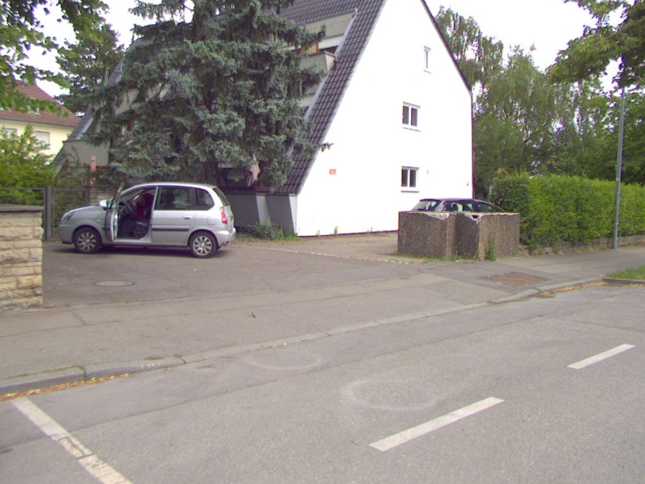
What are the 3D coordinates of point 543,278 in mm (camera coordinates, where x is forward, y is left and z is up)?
(11867, -4399, -681)

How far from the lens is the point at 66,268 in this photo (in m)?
9.82

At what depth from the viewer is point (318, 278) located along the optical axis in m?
10.3

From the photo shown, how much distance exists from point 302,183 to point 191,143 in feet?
17.8

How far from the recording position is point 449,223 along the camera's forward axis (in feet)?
45.0

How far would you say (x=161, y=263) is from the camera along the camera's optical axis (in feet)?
36.2

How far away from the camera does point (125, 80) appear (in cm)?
1707

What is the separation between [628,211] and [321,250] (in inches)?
465

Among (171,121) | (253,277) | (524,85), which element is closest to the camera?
(253,277)

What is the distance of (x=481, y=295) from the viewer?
1002 cm

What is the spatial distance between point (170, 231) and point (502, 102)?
35.5 m

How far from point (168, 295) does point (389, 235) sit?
14.7 m

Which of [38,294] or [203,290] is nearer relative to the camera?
[38,294]

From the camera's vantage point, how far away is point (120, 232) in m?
12.9

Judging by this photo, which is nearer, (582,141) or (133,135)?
(133,135)

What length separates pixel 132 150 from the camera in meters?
15.4

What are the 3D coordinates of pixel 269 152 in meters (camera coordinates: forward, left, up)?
(15.57, 1.50, 2.40)

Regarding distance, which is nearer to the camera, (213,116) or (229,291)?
(229,291)

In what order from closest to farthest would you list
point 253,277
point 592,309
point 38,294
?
point 38,294 → point 592,309 → point 253,277

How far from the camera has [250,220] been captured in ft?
66.3

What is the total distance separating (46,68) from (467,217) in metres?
9.89

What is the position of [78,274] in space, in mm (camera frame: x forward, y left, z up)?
(9332, 4133, -540)

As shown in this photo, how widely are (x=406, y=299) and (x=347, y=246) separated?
727 centimetres
